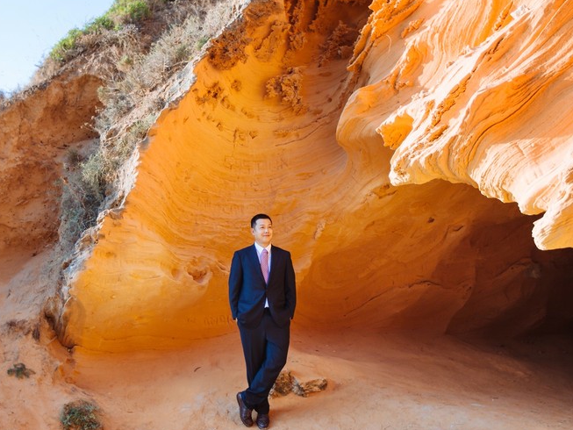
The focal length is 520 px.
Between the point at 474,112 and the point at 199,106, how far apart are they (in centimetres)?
278

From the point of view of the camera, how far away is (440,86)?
14.7ft

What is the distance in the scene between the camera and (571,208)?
3.31 m

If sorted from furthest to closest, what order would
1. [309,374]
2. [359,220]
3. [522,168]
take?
[359,220] → [309,374] → [522,168]

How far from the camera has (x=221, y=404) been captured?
4.41 metres

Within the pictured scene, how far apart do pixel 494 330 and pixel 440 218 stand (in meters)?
2.45

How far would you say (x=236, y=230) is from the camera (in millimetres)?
5602

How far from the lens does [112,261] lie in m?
4.80

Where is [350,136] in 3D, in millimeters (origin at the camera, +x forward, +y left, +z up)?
(5345, -637, 785)

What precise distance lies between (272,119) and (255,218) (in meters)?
2.12

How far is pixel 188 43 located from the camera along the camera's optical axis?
6.30 m

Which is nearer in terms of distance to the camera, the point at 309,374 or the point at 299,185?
the point at 309,374

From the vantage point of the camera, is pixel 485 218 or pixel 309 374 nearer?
pixel 309 374

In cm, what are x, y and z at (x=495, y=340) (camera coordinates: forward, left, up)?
(741, -292, -177)

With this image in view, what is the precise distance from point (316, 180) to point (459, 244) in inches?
81.1

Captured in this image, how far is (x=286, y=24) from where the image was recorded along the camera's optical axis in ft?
19.9

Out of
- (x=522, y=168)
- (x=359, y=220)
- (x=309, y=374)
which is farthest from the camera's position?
(x=359, y=220)

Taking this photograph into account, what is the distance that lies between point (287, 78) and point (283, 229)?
1723 mm

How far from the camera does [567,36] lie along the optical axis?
389cm

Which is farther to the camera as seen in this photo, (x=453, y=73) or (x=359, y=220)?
(x=359, y=220)

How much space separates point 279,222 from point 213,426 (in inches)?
90.9

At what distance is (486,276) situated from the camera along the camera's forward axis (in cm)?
699

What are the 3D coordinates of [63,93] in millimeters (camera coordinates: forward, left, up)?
(6828, 2950, 1603)
